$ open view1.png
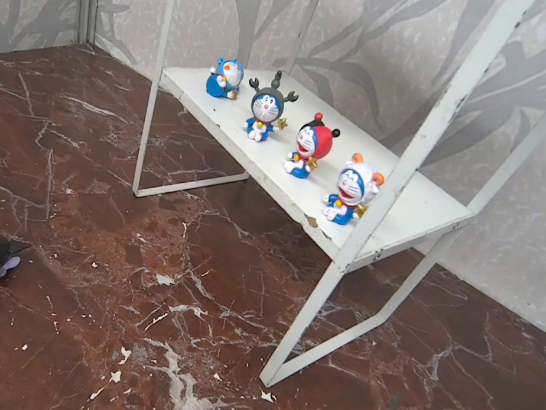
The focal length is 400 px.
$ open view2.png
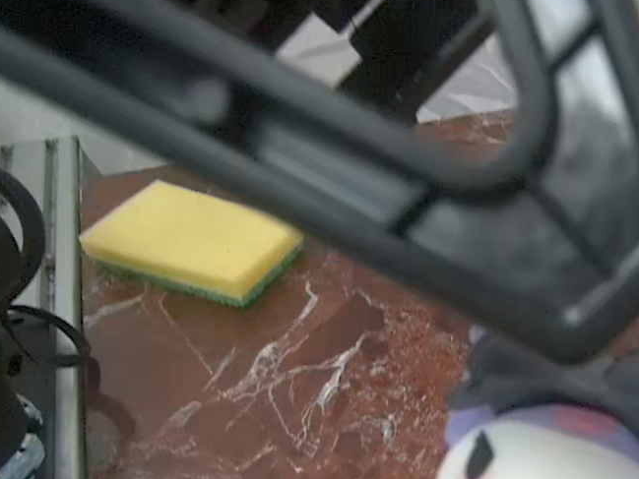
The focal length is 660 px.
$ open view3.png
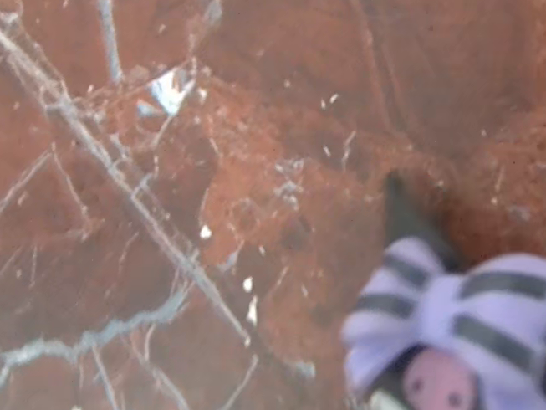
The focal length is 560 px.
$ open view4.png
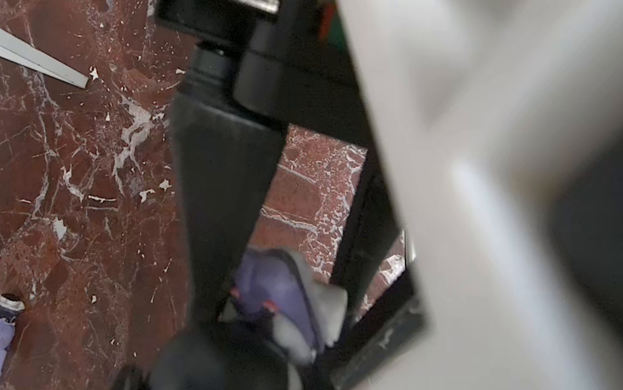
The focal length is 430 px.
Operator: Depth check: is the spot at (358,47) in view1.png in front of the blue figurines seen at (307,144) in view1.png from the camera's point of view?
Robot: no
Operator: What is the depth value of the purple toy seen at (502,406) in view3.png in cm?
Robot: 6.8cm
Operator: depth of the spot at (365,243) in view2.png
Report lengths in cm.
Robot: 4.9cm
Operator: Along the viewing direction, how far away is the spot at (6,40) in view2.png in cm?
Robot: 5.2cm
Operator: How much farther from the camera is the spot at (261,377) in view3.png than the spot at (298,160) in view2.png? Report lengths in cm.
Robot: 8.2cm
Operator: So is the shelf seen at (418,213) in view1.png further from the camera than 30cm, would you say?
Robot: yes
